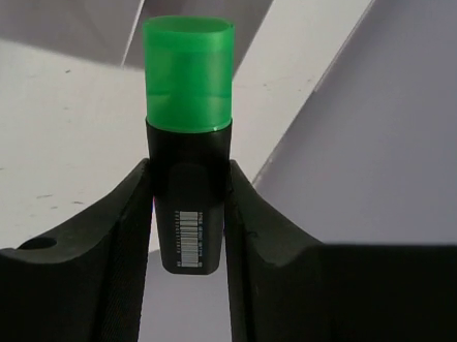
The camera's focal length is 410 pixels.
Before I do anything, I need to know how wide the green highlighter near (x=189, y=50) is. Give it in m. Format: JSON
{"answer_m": 0.025}
